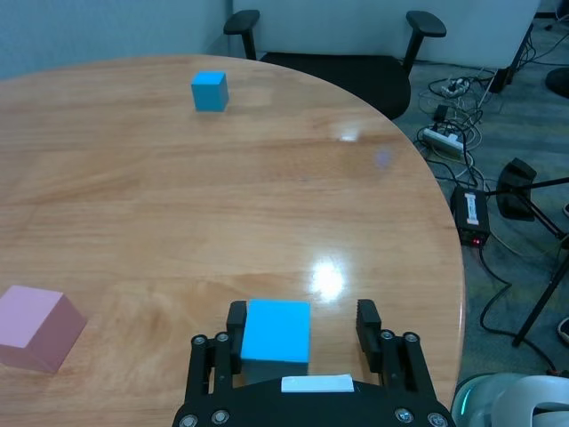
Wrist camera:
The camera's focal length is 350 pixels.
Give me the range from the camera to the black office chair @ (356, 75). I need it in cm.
Roughly 119.6 cm.
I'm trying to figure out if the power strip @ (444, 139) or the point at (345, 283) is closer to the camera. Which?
The point at (345, 283).
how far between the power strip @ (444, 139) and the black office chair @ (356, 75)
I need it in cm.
Roughly 59.7 cm.
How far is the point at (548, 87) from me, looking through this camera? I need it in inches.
Roughly 79.8 in.
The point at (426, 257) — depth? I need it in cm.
Roughly 22.4 cm.
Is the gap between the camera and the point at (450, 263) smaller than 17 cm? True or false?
False.
